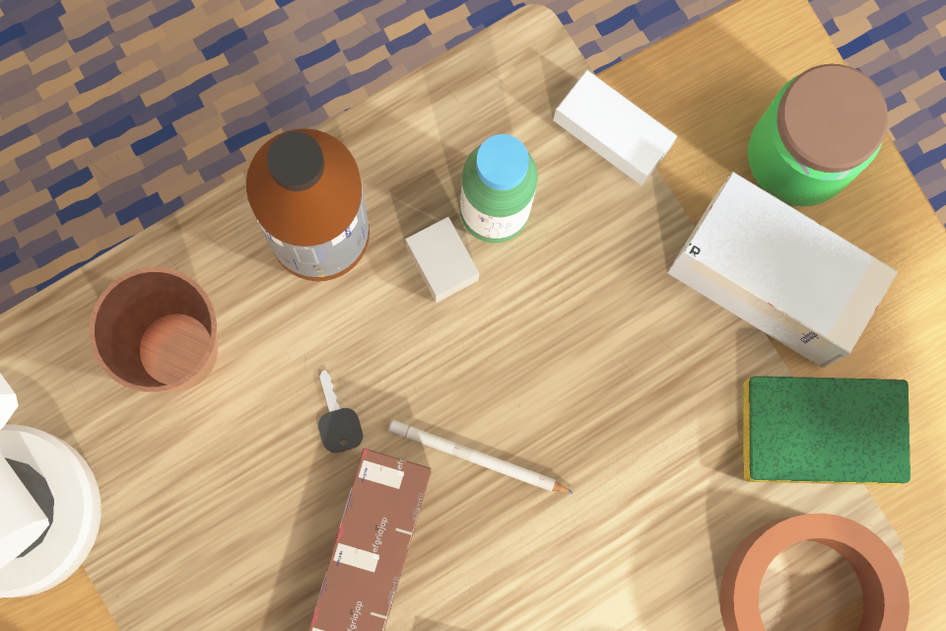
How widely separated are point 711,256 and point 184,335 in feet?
1.102

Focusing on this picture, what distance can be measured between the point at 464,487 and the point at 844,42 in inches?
42.54

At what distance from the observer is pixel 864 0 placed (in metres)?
1.909

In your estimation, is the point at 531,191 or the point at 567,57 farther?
the point at 567,57

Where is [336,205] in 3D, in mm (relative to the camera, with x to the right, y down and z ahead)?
(-76, -62, 898)

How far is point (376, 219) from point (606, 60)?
2.975 feet

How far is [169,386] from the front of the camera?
3.058ft

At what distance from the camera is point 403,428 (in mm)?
1012

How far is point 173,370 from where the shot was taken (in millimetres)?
1019

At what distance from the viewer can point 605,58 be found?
188.9 cm

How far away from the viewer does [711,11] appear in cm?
190.2

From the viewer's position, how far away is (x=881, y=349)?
1.038 meters

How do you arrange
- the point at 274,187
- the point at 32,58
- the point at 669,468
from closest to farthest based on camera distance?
the point at 274,187 → the point at 669,468 → the point at 32,58

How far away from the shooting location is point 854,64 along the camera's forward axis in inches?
74.62

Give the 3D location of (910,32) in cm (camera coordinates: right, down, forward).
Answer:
(51.9, -33.6, 190.4)

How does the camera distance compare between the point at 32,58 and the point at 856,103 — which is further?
the point at 32,58

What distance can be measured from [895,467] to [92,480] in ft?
1.635
